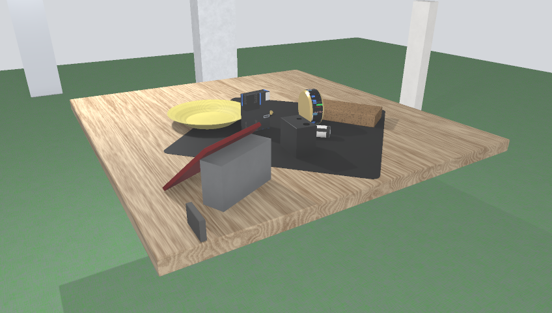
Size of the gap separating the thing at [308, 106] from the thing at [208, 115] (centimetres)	11.7
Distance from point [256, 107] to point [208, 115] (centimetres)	17.2
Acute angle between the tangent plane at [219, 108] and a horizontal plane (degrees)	25
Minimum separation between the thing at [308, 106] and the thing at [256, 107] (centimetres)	8.3
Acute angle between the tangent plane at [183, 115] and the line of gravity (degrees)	66
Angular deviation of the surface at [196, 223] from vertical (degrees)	1
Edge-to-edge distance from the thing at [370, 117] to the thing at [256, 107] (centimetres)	11.7
